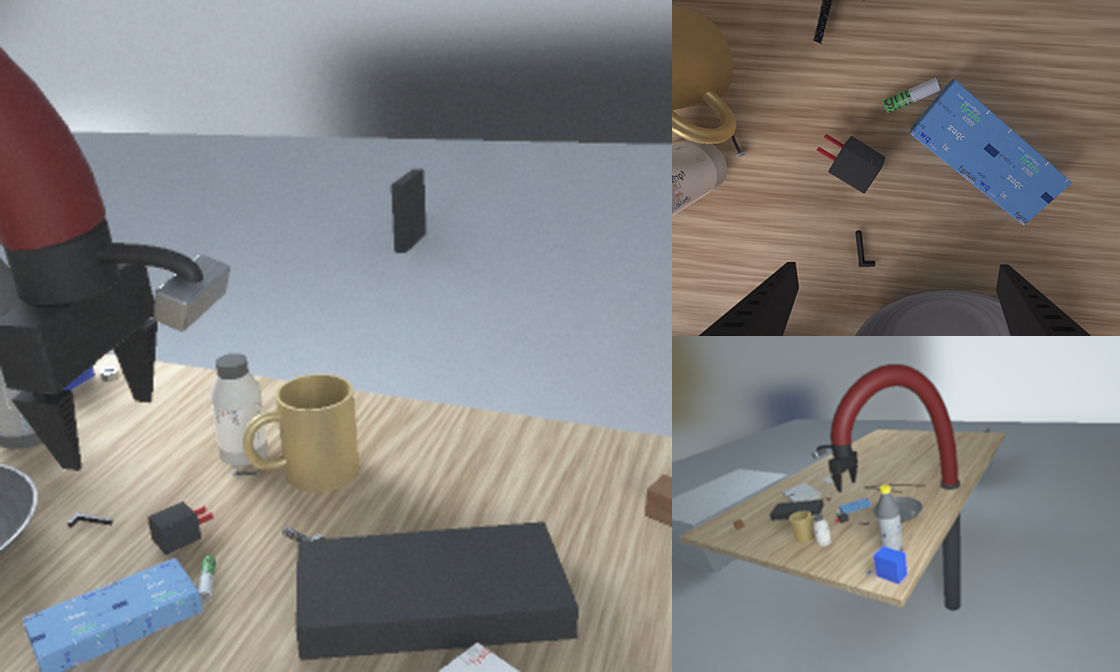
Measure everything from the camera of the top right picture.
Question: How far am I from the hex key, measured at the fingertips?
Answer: about 0.147 m

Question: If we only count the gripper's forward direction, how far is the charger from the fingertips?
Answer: about 0.102 m

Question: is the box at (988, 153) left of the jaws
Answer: no

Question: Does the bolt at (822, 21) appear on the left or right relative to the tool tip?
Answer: left

